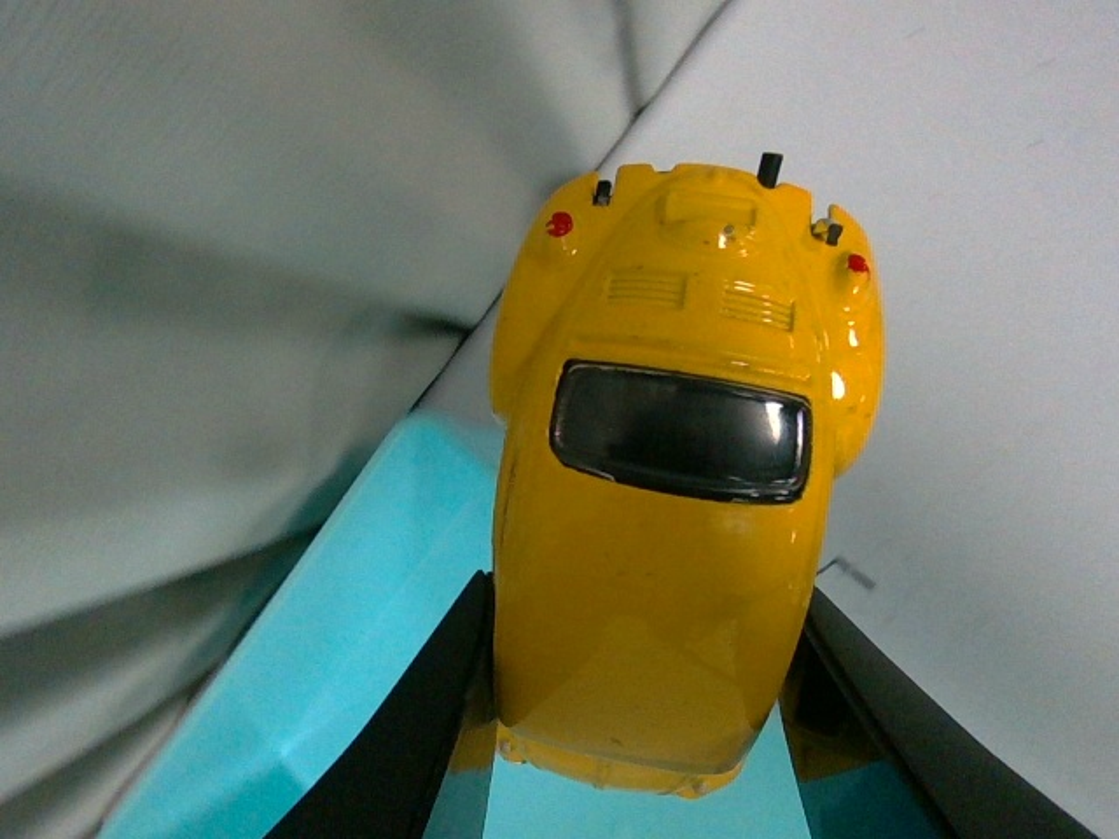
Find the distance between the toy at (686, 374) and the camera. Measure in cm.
7.1cm
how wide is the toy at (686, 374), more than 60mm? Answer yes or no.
No
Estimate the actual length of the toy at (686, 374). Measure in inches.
3.1in
